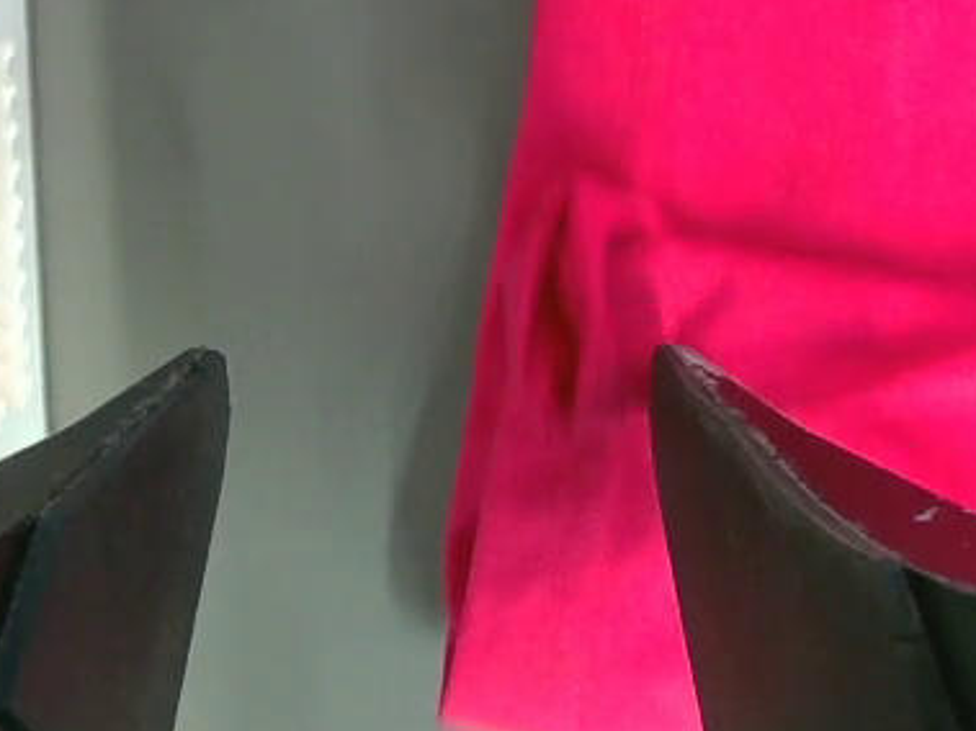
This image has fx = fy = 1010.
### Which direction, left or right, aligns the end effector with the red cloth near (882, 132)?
right

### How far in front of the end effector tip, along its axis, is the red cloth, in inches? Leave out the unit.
1.0

